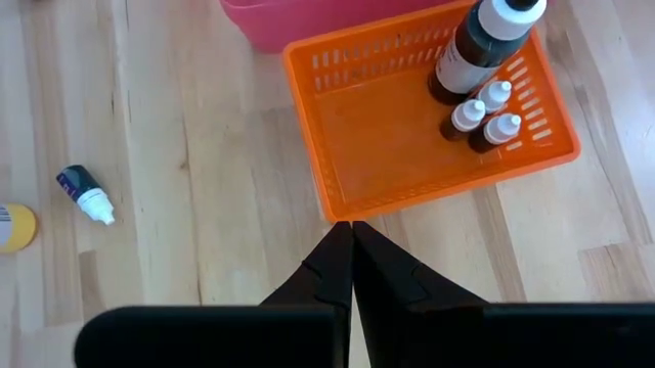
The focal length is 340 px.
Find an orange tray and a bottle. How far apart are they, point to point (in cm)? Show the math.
Orange tray: pixel (387, 165), depth ≈ 24.5 cm
Bottle: pixel (492, 35), depth ≈ 17.0 cm
Difference across the image ≈ 7.5 cm
Depth difference = 24.5 − 17.0 = 7.5 cm
Distance = √(difference across the image² + depth difference²) = √(7.5² + 7.5²) = 10.6 cm
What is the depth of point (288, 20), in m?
0.21
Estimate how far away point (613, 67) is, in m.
0.26
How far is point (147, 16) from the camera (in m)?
0.27
